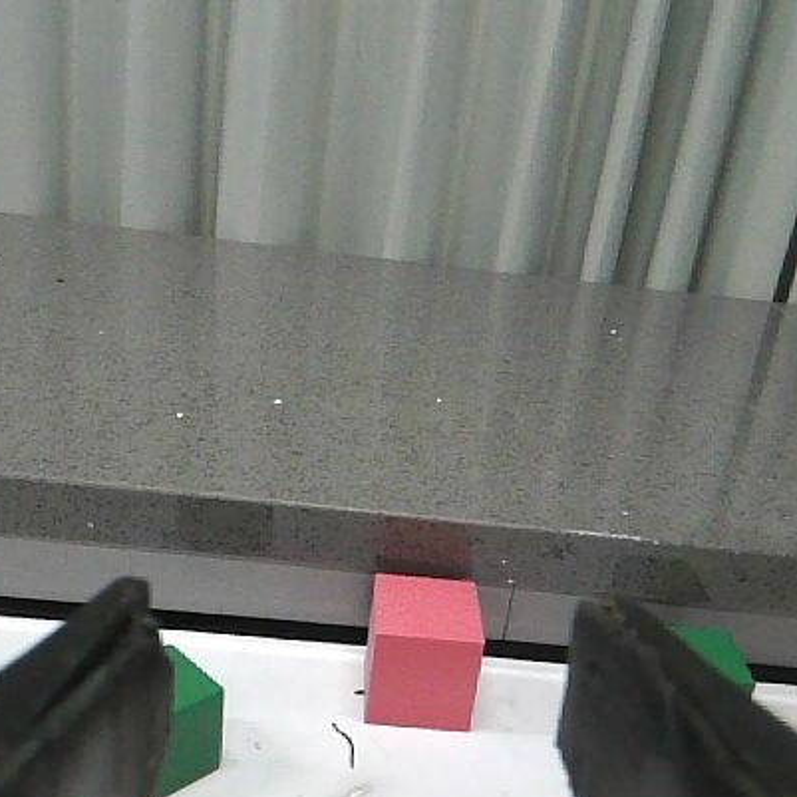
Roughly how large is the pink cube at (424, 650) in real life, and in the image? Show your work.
True size ~ 8.2 cm
Endpoints: (418, 726), (431, 578)
Size in the image = sqrt((431 - 418)**2 + (726 - 578)**2) = 149 px
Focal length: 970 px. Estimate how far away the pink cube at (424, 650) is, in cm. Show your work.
Depth = focal length * true size / size in the image = 970 * 8.2 / 149 = 53.4 cm
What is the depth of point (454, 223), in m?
1.170
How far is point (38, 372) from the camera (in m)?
0.705
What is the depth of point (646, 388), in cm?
82.8
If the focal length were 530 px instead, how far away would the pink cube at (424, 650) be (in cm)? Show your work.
Depth = focal length * true size / size in the image = 530 * 8.2 / 149 = 29.2 cm
